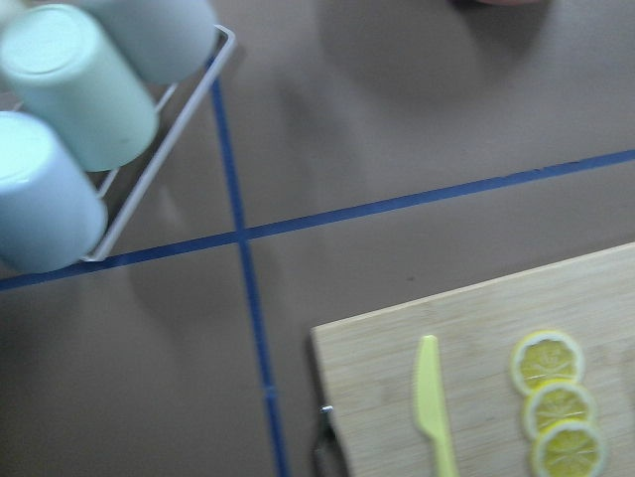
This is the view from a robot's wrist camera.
So how far is the spot at (447, 112) from the spot at (562, 357), in mm?

229

What is the depth value of the spot at (301, 292), in mm?

400

what is distance of the spot at (616, 266) to the camera
Answer in mm.

388

Is the spot at (447, 112) in excess of 260 mm from the lens? (yes/no)

yes

